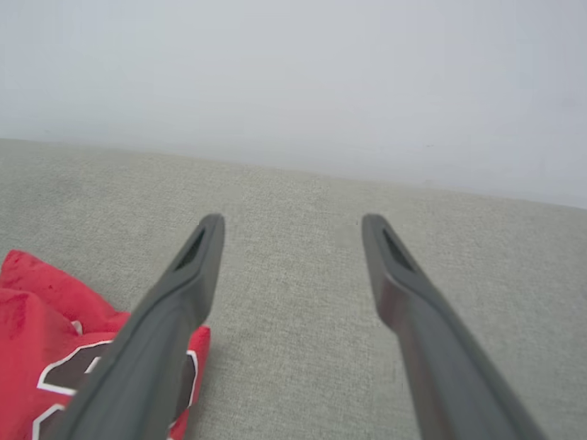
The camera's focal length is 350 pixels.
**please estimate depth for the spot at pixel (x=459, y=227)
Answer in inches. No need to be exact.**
About 14 inches.

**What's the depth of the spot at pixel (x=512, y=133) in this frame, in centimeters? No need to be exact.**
Maybe 50 centimeters.

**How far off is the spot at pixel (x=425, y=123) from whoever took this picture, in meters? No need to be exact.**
It's roughly 0.52 meters from the lens.

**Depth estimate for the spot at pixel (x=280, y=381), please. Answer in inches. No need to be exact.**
Approximately 9 inches.

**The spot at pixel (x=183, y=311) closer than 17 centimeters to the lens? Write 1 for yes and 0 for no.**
1

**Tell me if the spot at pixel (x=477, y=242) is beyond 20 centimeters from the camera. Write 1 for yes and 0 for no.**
1

